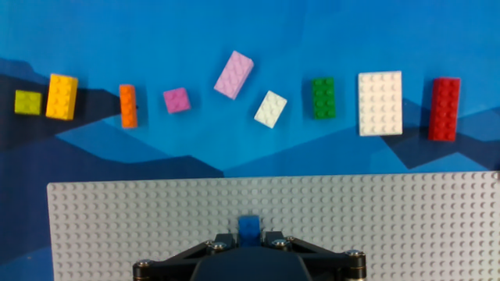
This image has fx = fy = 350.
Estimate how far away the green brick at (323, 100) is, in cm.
26.2
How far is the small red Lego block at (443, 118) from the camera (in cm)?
26.7
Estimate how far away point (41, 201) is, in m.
0.283
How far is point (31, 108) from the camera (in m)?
0.266
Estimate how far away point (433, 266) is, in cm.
28.8
